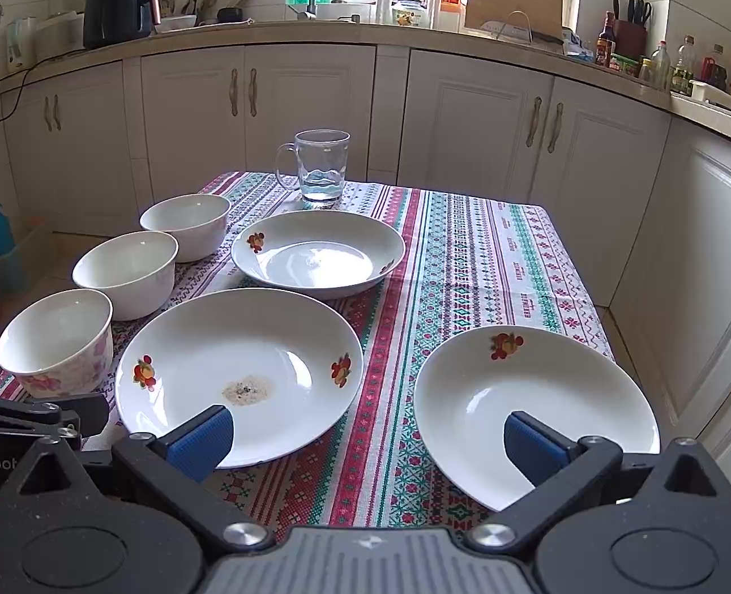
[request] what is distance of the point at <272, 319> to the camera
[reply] 35.5 cm
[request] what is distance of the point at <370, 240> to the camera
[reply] 49.0 cm
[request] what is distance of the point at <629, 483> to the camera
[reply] 7.5 cm
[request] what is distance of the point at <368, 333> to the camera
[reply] 37.6 cm
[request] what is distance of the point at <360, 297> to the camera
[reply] 42.2 cm
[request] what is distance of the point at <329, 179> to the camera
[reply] 59.7 cm
